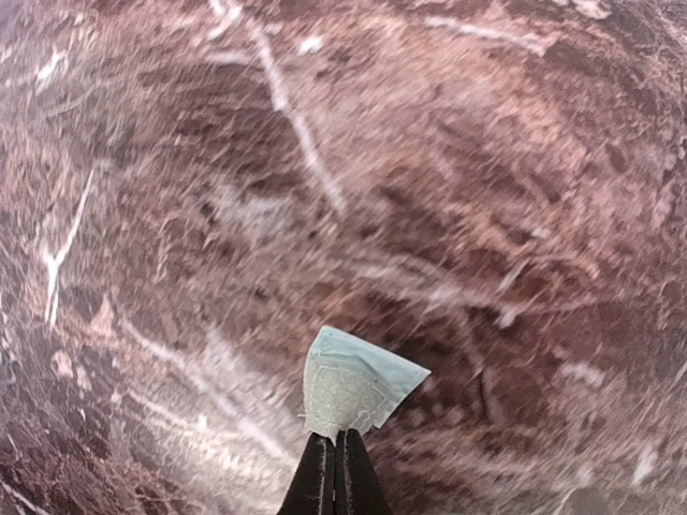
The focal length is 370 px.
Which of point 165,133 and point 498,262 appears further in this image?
point 165,133

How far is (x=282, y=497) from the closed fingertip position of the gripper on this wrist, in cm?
3.1

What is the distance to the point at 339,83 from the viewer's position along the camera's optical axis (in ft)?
0.356

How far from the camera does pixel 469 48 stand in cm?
10.1

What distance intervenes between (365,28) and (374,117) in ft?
0.119

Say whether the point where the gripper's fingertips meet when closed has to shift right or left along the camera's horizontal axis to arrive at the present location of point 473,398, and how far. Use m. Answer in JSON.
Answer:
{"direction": "right", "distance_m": 0.039}

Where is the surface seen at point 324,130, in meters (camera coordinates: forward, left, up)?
(0.108, 0.003, 0.039)

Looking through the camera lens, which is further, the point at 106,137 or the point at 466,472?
the point at 106,137

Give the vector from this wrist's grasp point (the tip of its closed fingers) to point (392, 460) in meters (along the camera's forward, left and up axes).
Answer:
(0.002, -0.017, -0.007)

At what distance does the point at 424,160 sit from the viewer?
0.101 metres

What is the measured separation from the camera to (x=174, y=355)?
0.366ft

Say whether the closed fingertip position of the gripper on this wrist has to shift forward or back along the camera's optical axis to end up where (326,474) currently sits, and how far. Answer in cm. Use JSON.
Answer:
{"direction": "back", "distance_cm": 2.1}

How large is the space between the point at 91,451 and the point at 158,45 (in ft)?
0.572

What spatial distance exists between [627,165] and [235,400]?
0.145 m

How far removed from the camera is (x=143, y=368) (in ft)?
0.373

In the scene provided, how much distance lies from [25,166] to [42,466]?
15.3 cm

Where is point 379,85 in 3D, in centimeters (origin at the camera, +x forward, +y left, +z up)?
(10.6, -1.4, 5.4)

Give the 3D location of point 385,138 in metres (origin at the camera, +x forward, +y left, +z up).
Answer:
(0.104, -0.015, 0.035)

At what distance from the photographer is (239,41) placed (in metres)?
0.118

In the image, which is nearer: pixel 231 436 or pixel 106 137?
pixel 231 436

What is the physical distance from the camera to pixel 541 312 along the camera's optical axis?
9.1cm

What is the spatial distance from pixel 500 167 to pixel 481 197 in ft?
0.037

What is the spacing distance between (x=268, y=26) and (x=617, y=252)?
0.141 m

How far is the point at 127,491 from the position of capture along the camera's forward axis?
0.368ft

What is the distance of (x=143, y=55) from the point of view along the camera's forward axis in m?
0.128
